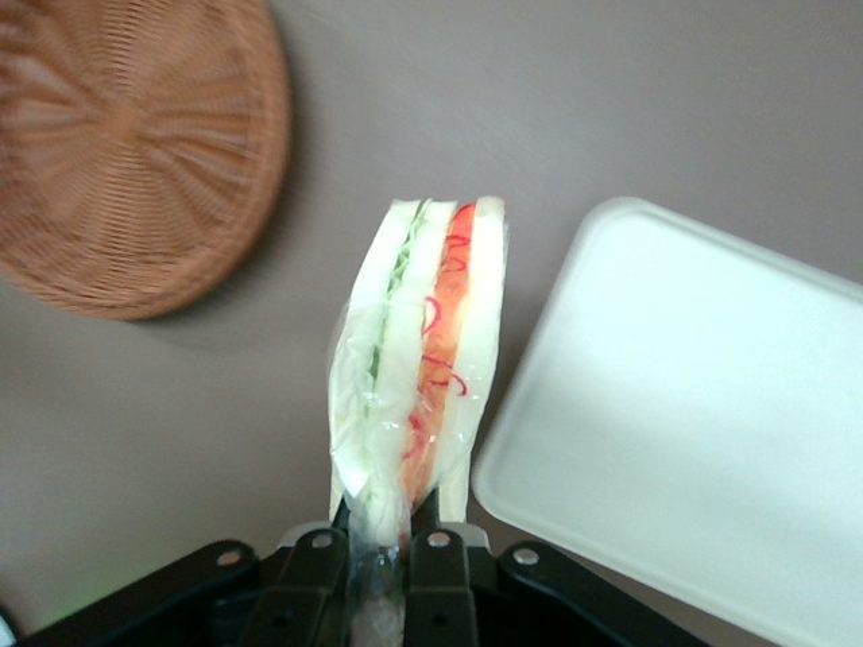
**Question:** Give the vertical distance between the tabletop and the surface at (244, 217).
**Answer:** It's 2.3 inches up.

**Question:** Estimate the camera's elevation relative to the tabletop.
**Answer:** It's 15.9 inches up.

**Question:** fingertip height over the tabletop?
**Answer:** The tips are 10.0 inches up.

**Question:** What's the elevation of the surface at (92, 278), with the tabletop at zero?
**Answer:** It's 1.3 inches up.

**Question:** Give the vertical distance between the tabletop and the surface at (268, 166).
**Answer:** Its height is 2.3 inches.

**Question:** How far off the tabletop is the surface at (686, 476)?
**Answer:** Its height is 0.0 inches.

